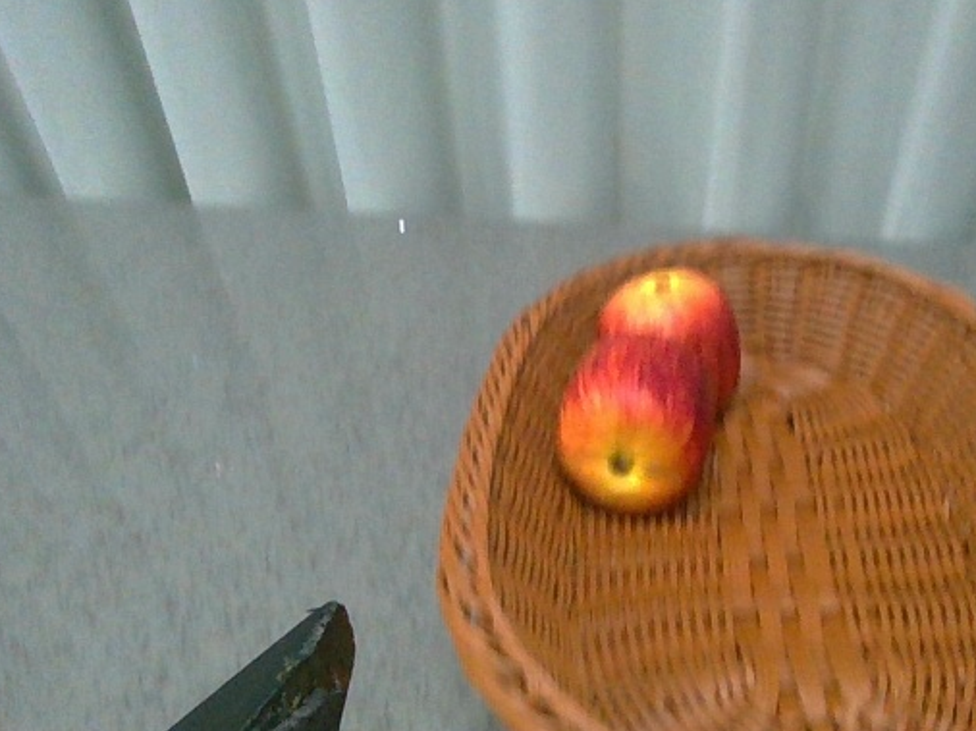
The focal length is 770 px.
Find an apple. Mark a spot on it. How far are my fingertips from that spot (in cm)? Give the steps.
Where the fingertips would meet: at (661, 615), depth ~ 10.2 cm
Apple: at (639, 394), depth ~ 29.5 cm
Ahead = object depth - fingertip depth = 29.5 - 10.2 = 19.3 cm
Right of the fingertips ~ 0.9 cm
Down from the fingertips ~ -4.4 cm
Total distance = sqrt(ahead**2 + right**2 + down**2) = sqrt(19.3**2 + 0.9**2 + (-4.4)**2) = 19.8 cm
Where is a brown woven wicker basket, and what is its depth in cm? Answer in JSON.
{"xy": [755, 668], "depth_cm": 26.4}
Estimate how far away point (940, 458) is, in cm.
34.4
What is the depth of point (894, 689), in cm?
25.4
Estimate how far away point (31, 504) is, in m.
0.363
